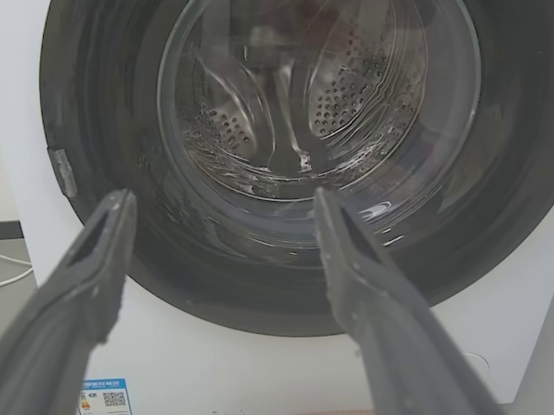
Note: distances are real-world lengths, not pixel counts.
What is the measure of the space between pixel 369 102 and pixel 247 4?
6.60 inches

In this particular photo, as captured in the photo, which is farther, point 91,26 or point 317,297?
point 317,297

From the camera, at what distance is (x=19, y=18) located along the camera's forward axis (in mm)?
349

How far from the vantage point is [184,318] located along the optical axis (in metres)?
0.53

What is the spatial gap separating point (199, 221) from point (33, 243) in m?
0.17

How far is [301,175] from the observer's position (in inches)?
20.39

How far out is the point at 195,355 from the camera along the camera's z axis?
559 millimetres

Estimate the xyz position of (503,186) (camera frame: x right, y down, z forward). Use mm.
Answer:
(216, -21, 457)

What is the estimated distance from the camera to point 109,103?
378 millimetres

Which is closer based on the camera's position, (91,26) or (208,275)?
(91,26)

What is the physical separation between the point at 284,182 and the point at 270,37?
16.2 centimetres

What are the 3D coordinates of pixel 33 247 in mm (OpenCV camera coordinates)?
(-255, 43, 460)

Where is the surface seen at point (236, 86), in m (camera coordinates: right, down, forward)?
(-0.041, -0.123, 0.452)

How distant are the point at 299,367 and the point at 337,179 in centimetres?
24.4

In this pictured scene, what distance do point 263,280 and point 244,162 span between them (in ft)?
0.42

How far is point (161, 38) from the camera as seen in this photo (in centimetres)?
37.9

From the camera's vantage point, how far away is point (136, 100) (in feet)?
1.29

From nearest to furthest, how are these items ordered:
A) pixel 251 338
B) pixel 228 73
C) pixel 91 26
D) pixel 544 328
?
1. pixel 91 26
2. pixel 228 73
3. pixel 251 338
4. pixel 544 328

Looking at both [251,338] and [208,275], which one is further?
[251,338]

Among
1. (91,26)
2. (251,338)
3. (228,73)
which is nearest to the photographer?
(91,26)

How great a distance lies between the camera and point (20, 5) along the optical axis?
346 millimetres

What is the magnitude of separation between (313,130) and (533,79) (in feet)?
0.68

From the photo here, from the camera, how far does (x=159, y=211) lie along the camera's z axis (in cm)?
43.2
